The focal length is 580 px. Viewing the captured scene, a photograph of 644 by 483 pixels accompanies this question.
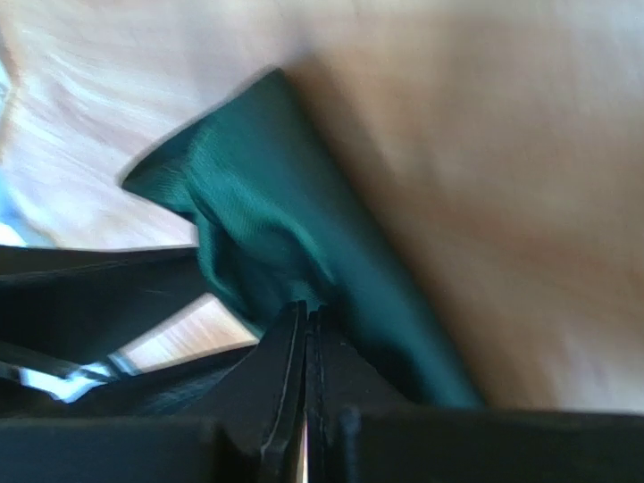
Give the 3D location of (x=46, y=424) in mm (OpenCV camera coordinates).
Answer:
(-16, 11, 34)

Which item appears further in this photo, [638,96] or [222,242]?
[222,242]

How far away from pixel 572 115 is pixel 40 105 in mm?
332

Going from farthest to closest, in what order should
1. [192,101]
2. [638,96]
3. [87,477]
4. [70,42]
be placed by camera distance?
[70,42], [192,101], [638,96], [87,477]

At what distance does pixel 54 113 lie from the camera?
0.324 metres

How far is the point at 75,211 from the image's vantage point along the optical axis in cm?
40.8

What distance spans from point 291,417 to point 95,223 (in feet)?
1.101

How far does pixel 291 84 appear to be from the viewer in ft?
0.440

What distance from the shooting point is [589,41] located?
78 millimetres

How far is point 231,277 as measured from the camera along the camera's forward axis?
14.1 cm

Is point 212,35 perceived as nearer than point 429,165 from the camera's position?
No

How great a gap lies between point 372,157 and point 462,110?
0.093ft

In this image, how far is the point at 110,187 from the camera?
0.999 feet

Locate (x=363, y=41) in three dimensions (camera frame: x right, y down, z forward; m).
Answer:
(0.008, -0.038, 0.110)

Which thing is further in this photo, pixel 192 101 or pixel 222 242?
pixel 192 101

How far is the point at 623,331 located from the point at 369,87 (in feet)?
0.210

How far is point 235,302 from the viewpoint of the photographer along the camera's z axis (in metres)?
0.144

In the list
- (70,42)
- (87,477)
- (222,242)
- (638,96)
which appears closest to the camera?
(87,477)

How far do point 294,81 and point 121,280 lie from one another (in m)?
0.079

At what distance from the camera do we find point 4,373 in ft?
0.562

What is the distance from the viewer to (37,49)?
0.944 feet

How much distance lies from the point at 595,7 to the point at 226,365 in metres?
0.114

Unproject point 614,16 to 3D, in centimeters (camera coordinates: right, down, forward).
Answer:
(3.7, -2.9, 7.4)
